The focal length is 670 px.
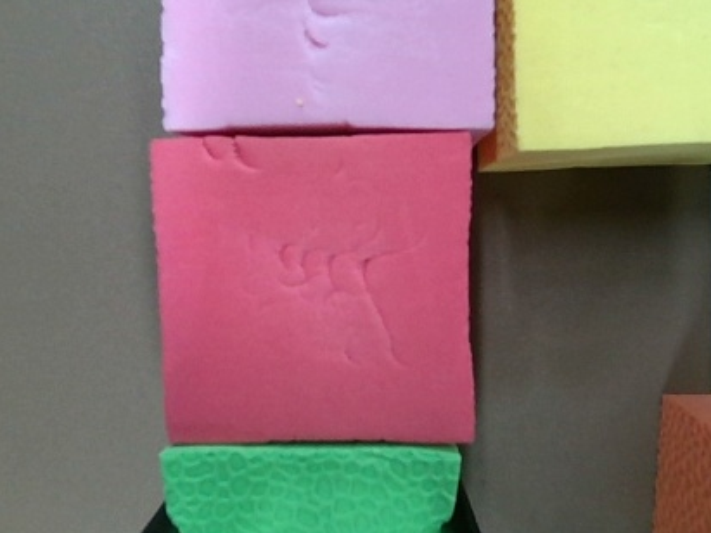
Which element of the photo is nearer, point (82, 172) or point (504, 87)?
point (504, 87)

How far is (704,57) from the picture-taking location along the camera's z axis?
120 millimetres

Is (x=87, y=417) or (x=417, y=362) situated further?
(x=87, y=417)

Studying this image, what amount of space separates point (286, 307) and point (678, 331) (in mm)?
116

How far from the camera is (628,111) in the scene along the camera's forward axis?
121 mm

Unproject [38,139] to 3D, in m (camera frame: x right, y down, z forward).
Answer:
(-0.090, -0.036, 0.189)

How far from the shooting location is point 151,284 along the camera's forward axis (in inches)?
7.52

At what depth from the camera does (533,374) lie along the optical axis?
0.610 ft

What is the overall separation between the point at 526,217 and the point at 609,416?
0.199 feet

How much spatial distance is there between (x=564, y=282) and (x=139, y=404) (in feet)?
0.412

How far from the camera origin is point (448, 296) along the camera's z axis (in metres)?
0.127

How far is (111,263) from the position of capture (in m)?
0.191

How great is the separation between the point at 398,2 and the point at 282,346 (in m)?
0.068

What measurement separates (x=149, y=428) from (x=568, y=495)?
0.399 ft

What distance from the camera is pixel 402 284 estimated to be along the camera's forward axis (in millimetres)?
127

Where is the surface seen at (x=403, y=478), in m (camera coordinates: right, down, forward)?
(0.009, 0.041, 0.131)

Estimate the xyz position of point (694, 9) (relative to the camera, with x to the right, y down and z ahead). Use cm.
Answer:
(6.1, -4.7, 11.9)

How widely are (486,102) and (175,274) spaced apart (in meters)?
0.067

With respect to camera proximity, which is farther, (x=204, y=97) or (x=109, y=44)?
(x=109, y=44)

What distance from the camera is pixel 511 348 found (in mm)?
186

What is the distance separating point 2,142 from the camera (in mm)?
190
